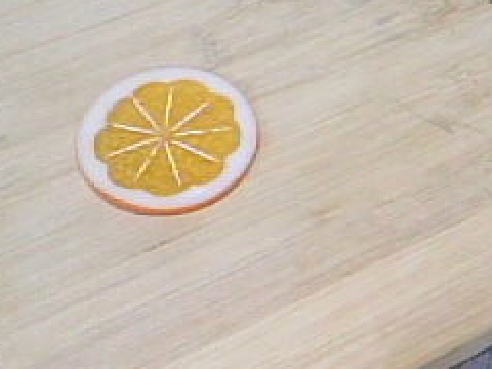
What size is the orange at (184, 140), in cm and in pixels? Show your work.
True size ≈ 5.7 cm
Edge pixels: (78, 140), (257, 140)
Size in the image = 257 − 78 = 179 px
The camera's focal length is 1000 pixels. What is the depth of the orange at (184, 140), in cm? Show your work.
Distance from the camera = focal length × true size ÷ size in the image = 1000 × 5.7 ÷ 179 = 31.8 cm
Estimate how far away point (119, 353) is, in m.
0.29
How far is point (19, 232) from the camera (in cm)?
30.6
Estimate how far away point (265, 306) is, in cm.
29.8
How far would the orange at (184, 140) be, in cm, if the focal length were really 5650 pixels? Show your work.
Distance from the camera = focal length × true size ÷ size in the image = 5650 × 5.7 ÷ 179 = 179.9 cm
